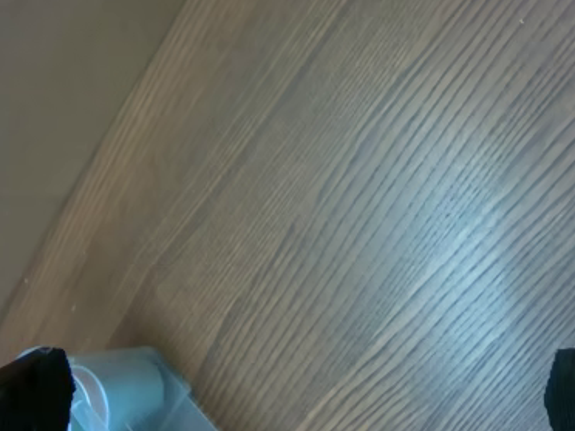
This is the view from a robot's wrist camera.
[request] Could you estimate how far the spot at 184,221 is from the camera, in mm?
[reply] 516
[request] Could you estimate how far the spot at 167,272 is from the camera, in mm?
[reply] 523
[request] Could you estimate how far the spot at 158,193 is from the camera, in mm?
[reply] 533
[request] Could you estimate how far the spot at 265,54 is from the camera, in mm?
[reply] 480
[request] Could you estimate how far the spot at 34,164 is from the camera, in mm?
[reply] 536
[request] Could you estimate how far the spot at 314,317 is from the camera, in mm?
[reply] 447
